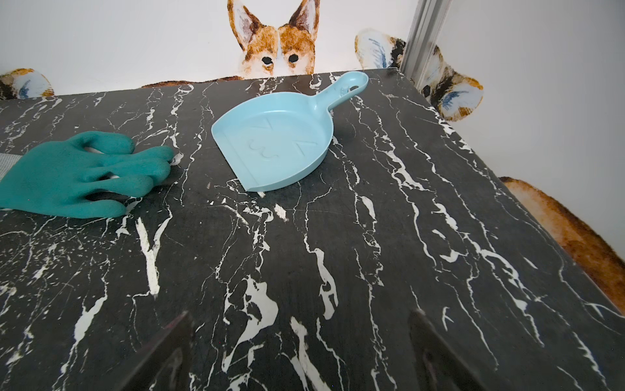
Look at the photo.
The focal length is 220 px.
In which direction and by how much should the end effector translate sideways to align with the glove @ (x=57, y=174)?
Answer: I'd say 24.6cm to the left.
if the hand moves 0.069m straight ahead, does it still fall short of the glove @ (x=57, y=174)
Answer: Yes.
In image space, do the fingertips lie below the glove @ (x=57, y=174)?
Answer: Yes.
